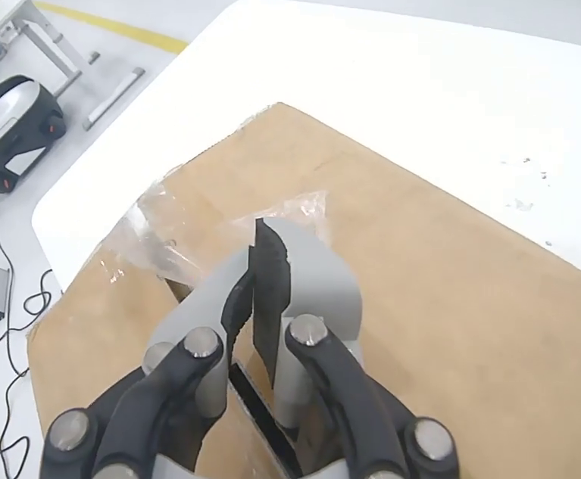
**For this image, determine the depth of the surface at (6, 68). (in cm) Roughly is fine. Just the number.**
307

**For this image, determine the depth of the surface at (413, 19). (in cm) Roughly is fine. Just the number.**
48

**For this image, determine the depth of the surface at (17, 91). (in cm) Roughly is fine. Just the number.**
186

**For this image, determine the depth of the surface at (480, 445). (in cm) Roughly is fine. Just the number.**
12

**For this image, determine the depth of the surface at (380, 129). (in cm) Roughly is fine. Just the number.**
42

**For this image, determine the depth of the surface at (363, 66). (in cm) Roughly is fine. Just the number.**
47

